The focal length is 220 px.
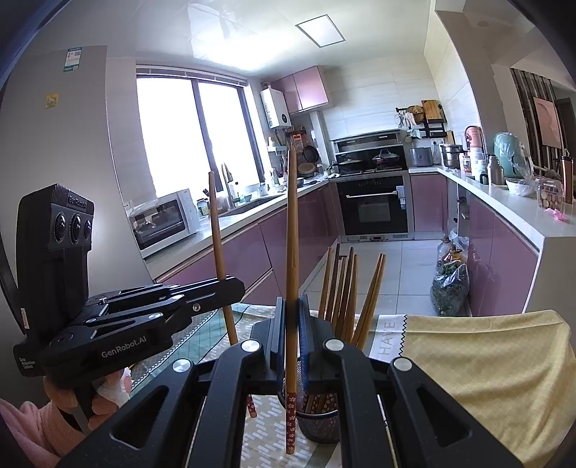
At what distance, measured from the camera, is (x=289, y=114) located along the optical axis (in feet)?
8.16

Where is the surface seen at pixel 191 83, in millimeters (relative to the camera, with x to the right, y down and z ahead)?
(-926, -1571, 1506)

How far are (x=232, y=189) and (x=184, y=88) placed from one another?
1.14 m

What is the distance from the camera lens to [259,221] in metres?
1.33

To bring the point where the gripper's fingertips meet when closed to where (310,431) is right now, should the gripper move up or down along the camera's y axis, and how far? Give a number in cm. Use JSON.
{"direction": "down", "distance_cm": 17.6}

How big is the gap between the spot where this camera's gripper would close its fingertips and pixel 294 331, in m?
0.02

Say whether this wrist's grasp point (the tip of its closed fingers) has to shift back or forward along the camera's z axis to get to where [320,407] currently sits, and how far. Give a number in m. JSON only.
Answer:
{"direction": "forward", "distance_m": 0.052}

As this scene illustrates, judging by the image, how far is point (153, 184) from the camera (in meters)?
1.23

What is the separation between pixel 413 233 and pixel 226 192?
196.2 cm

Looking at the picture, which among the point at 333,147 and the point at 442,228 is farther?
the point at 333,147

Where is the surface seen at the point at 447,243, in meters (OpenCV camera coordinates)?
(1.202, -0.044, 1.368)

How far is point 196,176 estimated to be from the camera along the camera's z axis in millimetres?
1691

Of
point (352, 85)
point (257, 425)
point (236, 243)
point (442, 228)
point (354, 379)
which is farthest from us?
point (352, 85)

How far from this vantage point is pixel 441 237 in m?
2.01

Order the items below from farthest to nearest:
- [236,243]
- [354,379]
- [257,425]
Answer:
[236,243], [257,425], [354,379]

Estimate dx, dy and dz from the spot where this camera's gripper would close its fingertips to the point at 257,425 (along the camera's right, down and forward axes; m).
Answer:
(-0.044, 0.207, 0.102)

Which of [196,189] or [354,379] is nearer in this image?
[354,379]

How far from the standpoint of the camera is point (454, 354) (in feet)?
0.78

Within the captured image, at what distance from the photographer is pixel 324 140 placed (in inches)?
104.34

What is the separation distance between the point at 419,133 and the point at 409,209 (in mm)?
991

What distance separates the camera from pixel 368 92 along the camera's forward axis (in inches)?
84.45

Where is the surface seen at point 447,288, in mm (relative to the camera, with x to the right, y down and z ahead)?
(922, 230, 1034)

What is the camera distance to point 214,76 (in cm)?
163.5

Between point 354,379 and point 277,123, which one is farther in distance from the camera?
point 277,123

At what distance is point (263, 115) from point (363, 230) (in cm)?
181.6

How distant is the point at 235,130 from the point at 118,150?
1460 mm

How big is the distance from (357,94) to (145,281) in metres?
2.95
